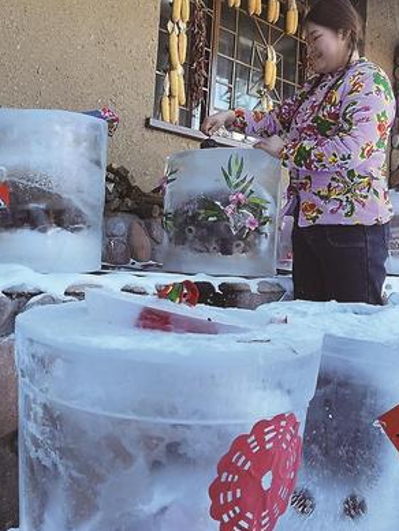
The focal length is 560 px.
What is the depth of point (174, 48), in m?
3.115
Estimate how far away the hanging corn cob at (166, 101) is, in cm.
305.7
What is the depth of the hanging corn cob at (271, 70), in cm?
369.6
